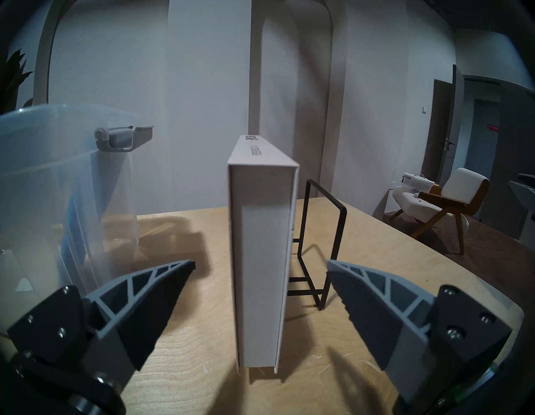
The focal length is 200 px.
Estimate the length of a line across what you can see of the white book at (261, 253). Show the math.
Real size ~ 3.1 cm
Endpoints: (230, 252), (290, 255)
Apparent size = sqrt((290 - 230)**2 + (255 - 252)**2) = 60 px
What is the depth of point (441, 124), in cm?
248.7
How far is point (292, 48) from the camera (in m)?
1.419
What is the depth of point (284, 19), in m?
1.310
